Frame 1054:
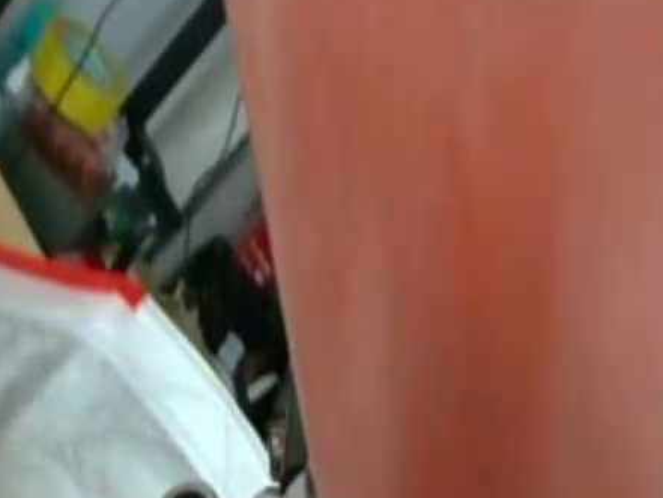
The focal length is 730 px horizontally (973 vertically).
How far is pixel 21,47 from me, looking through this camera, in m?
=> Approximately 1.03 m
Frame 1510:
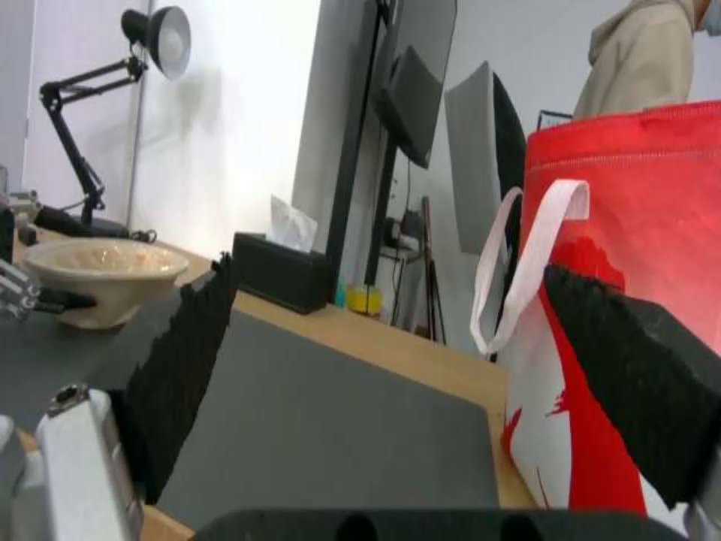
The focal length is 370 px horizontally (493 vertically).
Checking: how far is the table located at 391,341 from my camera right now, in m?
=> Approximately 0.80 m
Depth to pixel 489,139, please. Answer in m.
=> Approximately 1.68 m
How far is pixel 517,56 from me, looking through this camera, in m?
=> Approximately 2.93 m
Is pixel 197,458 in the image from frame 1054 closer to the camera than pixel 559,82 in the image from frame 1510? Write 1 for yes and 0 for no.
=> 1
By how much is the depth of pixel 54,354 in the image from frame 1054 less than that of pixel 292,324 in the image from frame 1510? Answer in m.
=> 0.45 m
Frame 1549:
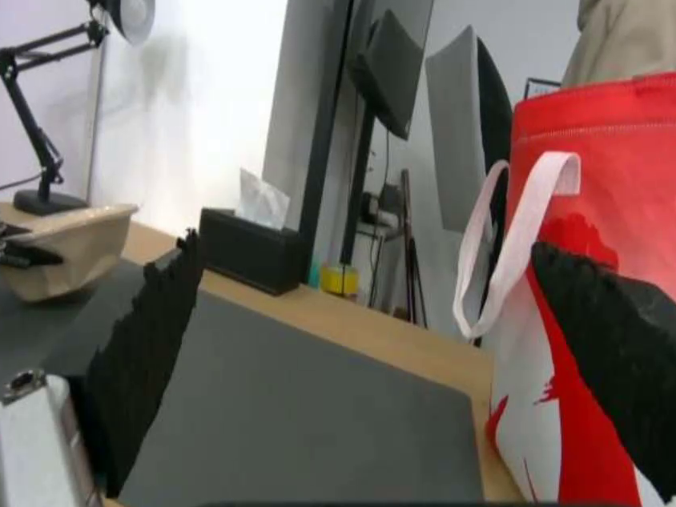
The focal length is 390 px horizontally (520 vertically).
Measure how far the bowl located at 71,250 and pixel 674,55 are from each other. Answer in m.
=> Approximately 1.28 m
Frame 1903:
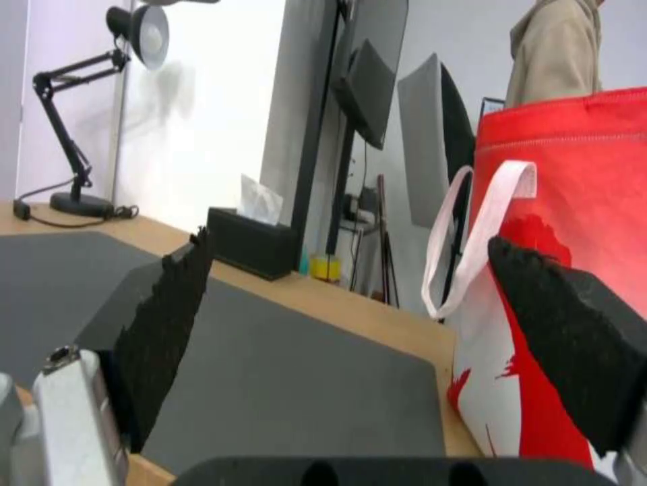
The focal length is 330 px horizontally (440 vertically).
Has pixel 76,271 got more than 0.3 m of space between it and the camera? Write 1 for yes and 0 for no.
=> 1
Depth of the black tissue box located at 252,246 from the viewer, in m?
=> Approximately 0.82 m
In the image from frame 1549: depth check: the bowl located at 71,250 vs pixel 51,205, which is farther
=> Pixel 51,205
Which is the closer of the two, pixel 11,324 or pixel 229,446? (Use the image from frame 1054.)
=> Pixel 11,324
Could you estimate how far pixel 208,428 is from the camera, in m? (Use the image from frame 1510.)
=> Approximately 0.39 m
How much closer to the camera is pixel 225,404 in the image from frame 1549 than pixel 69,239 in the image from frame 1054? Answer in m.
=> 0.60 m
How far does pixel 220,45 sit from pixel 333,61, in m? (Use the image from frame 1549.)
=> Approximately 0.30 m
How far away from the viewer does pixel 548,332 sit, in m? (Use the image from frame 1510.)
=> Approximately 0.30 m
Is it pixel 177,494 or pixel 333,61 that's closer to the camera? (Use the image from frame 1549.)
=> Pixel 177,494
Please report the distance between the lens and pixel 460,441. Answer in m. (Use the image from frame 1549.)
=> Approximately 0.48 m
